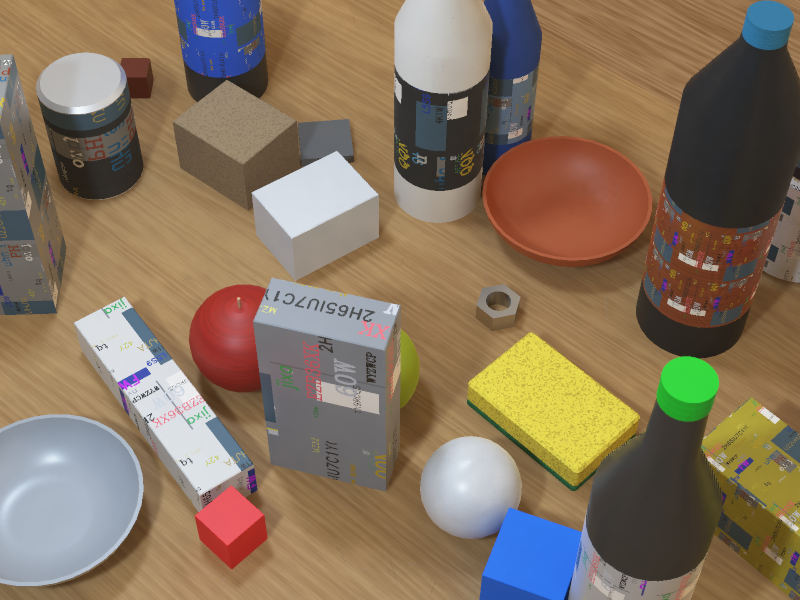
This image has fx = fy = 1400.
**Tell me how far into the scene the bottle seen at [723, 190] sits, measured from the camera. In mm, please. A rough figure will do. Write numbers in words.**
nine hundred sixty-six millimetres

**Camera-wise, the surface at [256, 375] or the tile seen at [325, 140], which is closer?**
the surface at [256, 375]

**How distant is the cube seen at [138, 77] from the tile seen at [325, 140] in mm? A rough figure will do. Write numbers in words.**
one hundred eighty-four millimetres

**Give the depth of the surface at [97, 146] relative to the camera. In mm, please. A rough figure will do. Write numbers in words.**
one thousand one hundred sixty-four millimetres

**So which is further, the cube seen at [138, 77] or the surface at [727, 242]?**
the cube seen at [138, 77]

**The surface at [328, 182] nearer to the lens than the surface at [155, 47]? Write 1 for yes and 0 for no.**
1

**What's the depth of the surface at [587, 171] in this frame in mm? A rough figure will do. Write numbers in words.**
one thousand two hundred twenty-two millimetres

